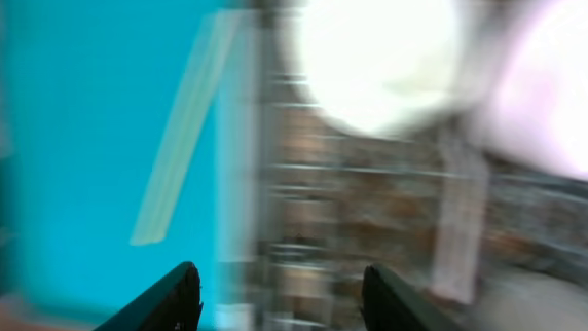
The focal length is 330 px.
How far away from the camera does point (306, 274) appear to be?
30.7 cm

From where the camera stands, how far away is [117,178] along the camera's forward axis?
0.34m

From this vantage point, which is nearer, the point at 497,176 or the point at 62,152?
the point at 497,176

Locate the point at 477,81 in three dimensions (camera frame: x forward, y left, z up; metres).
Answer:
(0.196, -0.106, 0.049)

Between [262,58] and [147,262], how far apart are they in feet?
0.79

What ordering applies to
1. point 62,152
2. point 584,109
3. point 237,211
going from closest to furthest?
point 584,109
point 237,211
point 62,152

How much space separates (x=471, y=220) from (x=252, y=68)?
22.2cm

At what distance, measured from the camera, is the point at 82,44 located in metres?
0.33

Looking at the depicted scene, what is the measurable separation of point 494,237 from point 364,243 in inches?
3.99

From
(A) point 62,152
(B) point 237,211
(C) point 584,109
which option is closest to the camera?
(C) point 584,109

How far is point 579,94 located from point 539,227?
0.472 ft

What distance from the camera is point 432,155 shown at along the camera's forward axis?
27.0cm

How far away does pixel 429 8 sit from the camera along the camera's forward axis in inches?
6.96

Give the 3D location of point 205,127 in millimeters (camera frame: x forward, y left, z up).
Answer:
(314, 85, 36)

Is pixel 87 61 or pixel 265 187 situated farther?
pixel 87 61

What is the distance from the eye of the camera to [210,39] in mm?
303

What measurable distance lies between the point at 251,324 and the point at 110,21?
330mm

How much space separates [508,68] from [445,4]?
0.05 metres

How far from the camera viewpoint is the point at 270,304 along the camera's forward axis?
12.51 inches

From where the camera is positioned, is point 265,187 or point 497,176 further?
point 265,187

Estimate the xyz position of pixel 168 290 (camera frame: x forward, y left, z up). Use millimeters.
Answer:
(73, 28, -28)

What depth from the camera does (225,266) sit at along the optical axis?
32.9 centimetres

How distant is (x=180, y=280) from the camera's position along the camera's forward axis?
0.260ft
